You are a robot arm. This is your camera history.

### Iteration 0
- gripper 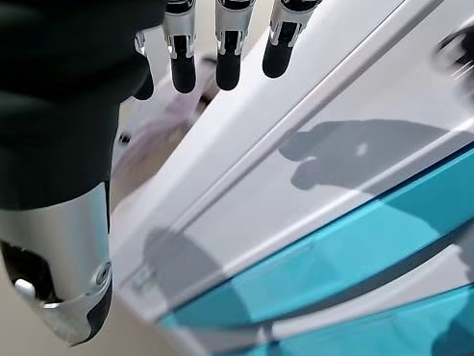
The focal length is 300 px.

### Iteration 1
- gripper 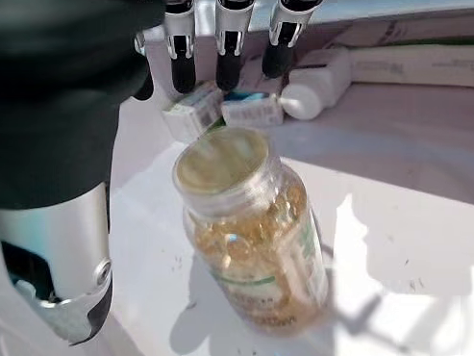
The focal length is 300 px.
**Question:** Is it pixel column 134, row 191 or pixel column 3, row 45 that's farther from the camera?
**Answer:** Pixel column 134, row 191.

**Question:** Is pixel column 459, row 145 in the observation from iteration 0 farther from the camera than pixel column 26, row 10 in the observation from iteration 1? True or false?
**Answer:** True.

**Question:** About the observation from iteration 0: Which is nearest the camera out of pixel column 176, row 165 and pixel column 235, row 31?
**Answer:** Pixel column 235, row 31.

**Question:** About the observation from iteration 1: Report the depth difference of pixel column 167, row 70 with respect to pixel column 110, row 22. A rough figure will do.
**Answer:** Roughly 233 millimetres.

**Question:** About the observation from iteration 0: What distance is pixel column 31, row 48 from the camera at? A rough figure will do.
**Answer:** Roughly 40 millimetres.

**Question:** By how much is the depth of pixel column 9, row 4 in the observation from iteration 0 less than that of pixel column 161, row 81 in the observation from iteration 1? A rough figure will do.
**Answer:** 250 millimetres.

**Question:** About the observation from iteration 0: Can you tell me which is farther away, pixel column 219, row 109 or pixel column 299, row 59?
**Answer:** Pixel column 219, row 109.

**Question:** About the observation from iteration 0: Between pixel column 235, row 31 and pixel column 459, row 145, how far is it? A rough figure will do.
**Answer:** Roughly 142 millimetres.

